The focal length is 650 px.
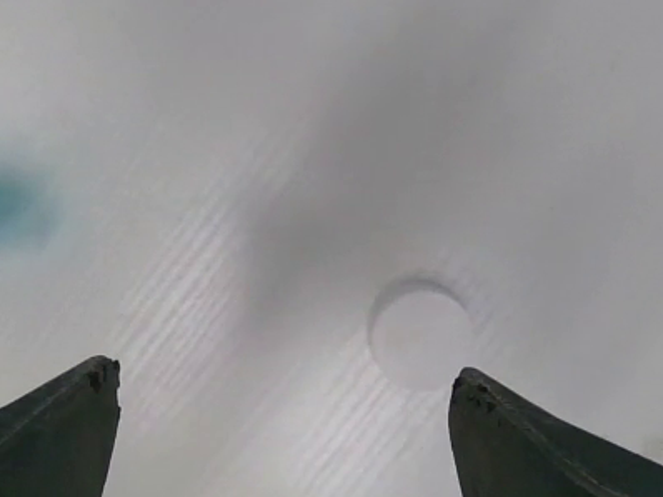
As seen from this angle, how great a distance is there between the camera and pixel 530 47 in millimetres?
241

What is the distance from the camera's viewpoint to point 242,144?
9.64 inches

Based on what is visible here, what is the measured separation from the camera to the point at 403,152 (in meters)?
0.245

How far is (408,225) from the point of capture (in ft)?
0.817

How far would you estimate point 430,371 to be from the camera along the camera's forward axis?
0.839 ft

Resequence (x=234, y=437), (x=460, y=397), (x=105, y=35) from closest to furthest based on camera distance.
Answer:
1. (x=460, y=397)
2. (x=105, y=35)
3. (x=234, y=437)

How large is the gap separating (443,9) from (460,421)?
15.8cm

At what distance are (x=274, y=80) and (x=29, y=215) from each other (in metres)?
0.108

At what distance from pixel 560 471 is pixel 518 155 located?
0.175 m

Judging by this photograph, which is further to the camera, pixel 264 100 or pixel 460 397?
pixel 264 100

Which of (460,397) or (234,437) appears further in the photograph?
(234,437)

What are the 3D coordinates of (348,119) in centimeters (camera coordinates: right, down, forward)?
(0.6, -4.7, 24.4)

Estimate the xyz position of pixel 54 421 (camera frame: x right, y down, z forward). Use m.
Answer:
(-0.047, 0.029, 0.107)

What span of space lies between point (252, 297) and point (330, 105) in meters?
0.078

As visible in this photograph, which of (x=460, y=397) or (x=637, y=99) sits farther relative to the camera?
(x=637, y=99)

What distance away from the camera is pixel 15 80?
0.794 ft

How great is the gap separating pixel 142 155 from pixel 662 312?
0.675 ft

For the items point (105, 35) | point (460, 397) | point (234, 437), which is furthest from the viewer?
point (234, 437)

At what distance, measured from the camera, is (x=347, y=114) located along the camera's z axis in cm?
24.4

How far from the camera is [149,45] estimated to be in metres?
0.240

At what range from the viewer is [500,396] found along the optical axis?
12.1cm

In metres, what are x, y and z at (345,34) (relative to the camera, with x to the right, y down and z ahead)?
(0.005, -0.076, 0.240)

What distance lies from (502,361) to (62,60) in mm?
202
